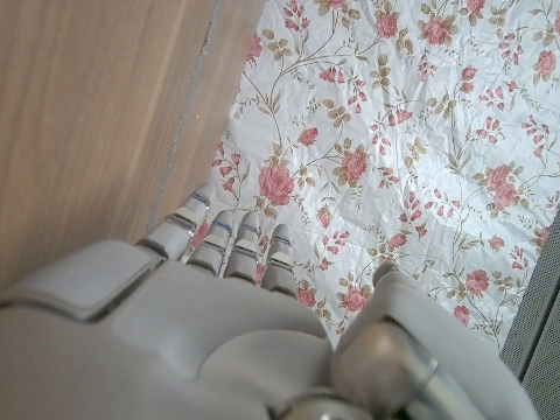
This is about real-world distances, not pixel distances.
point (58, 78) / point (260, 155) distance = 0.451m
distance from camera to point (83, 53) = 0.118m
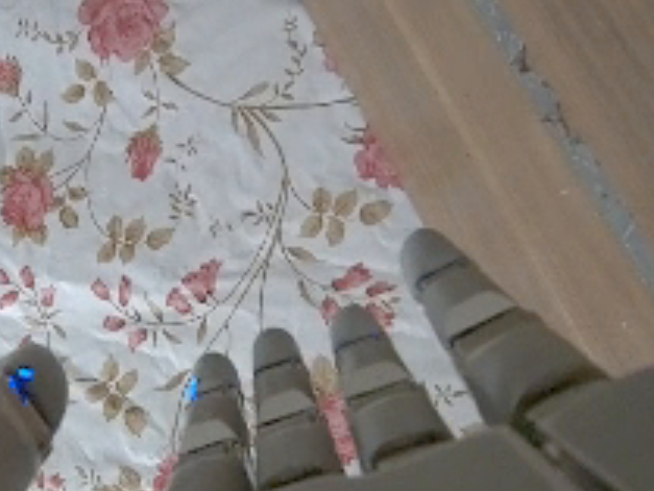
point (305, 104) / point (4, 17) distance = 0.305m
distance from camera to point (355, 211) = 0.589m
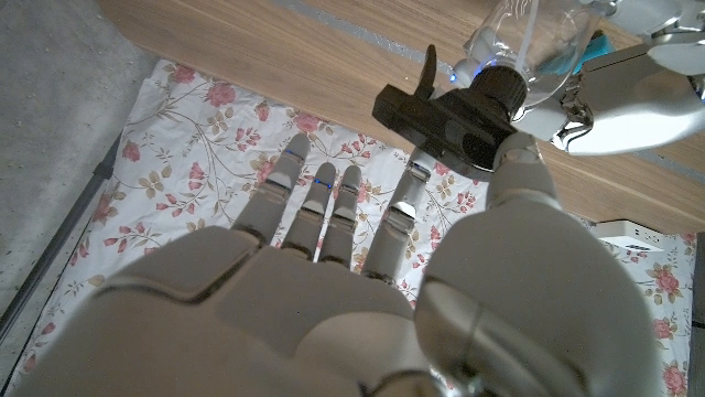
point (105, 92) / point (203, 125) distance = 0.195m
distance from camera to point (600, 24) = 0.283m
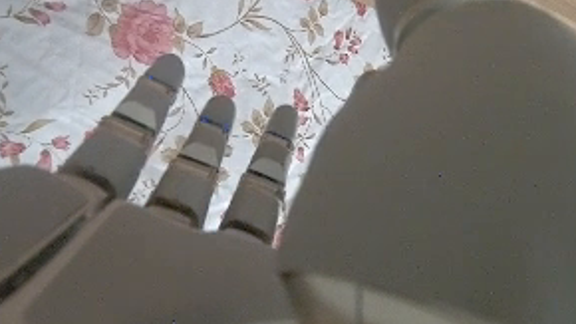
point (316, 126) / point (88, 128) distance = 0.326m
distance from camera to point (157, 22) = 0.561m
